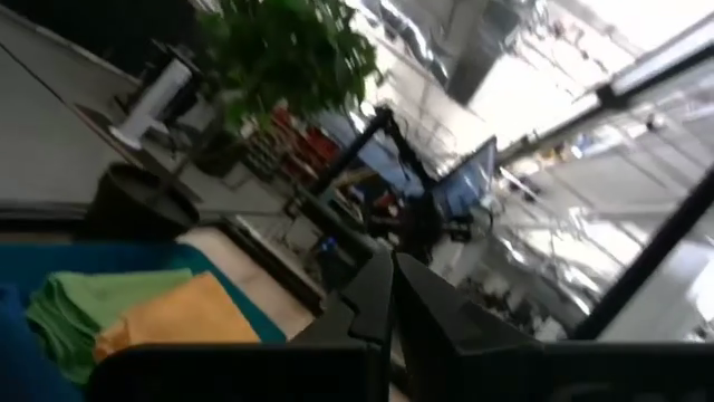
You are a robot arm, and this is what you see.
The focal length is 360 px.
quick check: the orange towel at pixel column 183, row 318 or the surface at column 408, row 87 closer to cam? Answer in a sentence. The orange towel at pixel column 183, row 318 is closer.
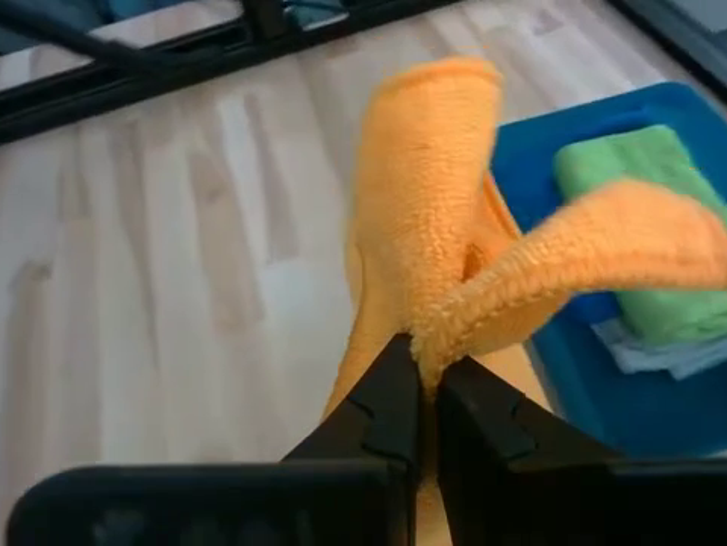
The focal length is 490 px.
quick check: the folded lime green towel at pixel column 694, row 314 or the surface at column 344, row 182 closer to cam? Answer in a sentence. The folded lime green towel at pixel column 694, row 314 is closer.
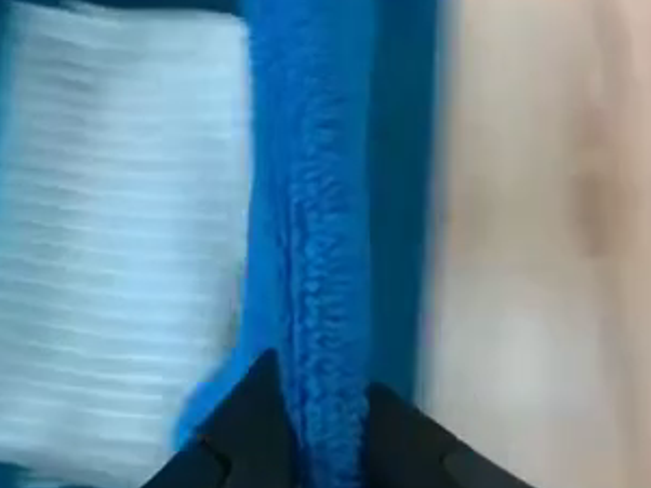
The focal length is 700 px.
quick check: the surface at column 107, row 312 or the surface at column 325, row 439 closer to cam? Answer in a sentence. The surface at column 325, row 439 is closer.
